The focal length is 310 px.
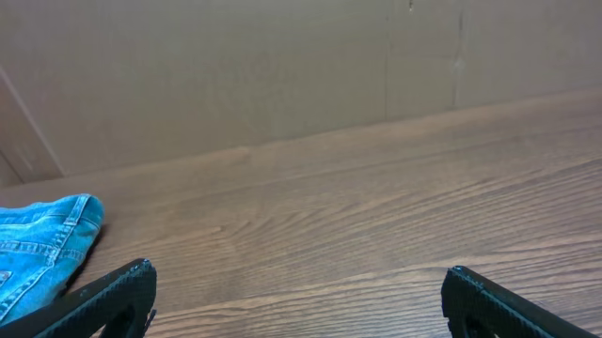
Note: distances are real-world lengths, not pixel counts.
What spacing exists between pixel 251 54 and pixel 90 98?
301mm

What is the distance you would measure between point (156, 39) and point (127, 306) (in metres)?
0.545

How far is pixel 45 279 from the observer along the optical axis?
1.028 ft

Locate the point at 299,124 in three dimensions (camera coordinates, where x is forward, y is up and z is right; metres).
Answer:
(0.617, 0.092, -0.005)

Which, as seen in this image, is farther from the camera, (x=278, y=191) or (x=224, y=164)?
(x=224, y=164)

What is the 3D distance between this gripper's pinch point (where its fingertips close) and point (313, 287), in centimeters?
21.6

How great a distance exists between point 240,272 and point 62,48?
1.616 feet

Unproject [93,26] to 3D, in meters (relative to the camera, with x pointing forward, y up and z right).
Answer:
(0.496, 0.236, -0.342)

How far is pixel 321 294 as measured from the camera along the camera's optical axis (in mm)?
288

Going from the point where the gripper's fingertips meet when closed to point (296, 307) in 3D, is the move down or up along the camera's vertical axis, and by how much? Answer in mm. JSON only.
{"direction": "down", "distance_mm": 93}

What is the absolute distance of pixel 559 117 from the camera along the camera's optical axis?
0.537m

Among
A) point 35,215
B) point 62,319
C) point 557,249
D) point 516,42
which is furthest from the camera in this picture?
point 516,42

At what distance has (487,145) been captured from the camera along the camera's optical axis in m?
0.487

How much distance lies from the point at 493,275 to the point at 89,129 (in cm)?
67.0

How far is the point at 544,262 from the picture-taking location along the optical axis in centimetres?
28.3

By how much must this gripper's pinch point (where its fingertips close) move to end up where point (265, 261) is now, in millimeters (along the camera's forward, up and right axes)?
(238, -67, -38)

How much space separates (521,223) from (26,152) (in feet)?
2.654

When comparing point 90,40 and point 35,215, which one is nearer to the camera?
point 35,215

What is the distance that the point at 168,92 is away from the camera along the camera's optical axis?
55.8cm

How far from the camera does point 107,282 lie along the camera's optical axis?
7.4 centimetres

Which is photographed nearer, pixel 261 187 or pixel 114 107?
pixel 261 187

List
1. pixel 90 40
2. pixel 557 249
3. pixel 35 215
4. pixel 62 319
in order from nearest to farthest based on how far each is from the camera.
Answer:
pixel 62 319
pixel 557 249
pixel 35 215
pixel 90 40

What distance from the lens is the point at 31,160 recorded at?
23.04 inches

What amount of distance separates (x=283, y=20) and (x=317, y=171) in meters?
0.272

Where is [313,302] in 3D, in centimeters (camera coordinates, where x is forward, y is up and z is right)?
(28.1, -12.3, 1.1)

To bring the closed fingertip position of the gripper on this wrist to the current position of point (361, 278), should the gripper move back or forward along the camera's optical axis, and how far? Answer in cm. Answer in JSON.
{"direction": "forward", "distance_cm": 20.2}

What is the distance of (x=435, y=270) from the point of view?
0.292m
